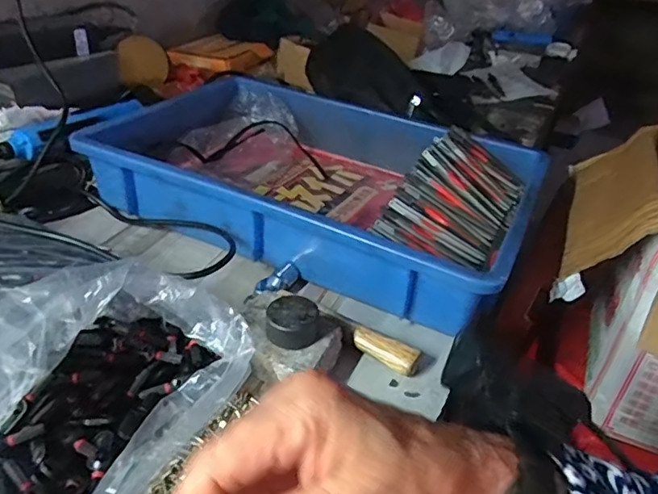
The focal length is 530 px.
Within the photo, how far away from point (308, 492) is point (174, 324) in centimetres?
22.0

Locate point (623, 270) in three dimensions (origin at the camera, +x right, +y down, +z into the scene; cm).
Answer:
(30.0, 2.4, 53.0)

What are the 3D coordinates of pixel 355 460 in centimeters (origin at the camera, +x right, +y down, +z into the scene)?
(0.9, 7.6, 18.9)

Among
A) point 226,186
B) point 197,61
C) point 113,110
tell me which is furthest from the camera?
point 197,61

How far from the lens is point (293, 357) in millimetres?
375

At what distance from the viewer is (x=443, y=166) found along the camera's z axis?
0.54 m

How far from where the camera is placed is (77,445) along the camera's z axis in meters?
0.31

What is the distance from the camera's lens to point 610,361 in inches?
19.63

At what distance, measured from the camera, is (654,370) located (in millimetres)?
477

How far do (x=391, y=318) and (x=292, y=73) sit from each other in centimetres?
63.0

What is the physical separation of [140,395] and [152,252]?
18.6cm

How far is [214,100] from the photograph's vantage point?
2.308 ft

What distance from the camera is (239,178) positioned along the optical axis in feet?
2.11

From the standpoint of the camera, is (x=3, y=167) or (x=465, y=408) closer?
(x=465, y=408)

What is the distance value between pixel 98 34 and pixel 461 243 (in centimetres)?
53.1

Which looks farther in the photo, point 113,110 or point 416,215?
point 113,110

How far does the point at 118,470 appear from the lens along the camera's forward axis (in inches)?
11.58

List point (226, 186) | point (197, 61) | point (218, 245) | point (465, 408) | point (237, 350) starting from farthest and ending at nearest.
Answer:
point (197, 61)
point (218, 245)
point (226, 186)
point (237, 350)
point (465, 408)

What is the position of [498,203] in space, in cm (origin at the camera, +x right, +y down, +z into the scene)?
(17.7, -4.5, 54.7)

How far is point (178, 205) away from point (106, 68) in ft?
0.98

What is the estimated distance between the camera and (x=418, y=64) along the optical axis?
3.036 feet

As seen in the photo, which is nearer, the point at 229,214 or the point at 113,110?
the point at 229,214

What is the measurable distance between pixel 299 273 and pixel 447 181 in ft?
0.57
